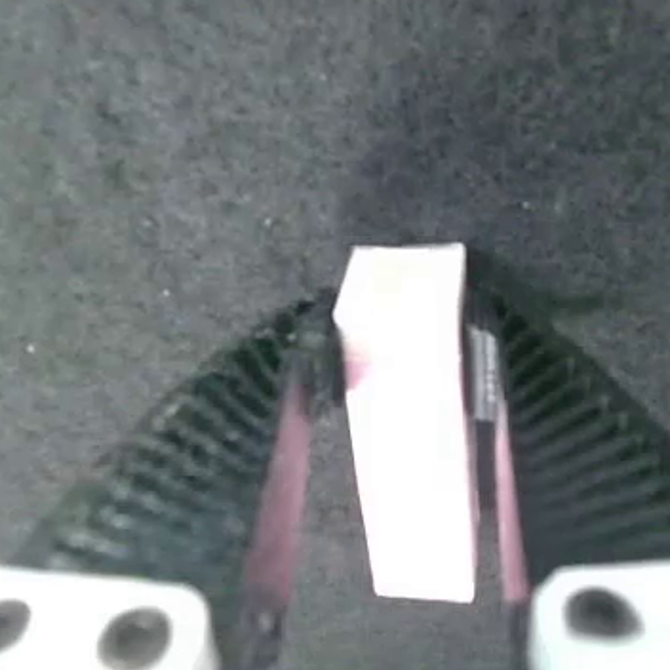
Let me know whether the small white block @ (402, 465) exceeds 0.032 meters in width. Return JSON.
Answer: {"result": false}
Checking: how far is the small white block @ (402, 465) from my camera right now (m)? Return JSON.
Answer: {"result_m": 0.133}
